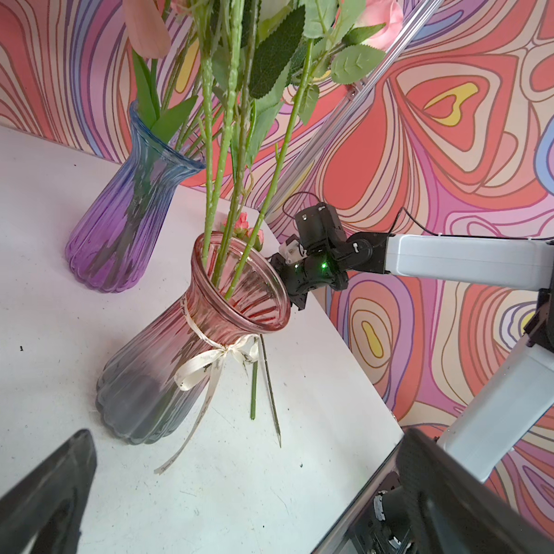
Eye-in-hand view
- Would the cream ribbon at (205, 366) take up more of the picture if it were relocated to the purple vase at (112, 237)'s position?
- No
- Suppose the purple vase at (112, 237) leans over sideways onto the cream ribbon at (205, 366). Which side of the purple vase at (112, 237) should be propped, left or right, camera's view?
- Right
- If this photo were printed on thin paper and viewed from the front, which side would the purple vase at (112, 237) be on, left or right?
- Left
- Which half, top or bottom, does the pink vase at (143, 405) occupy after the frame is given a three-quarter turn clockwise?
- Bottom
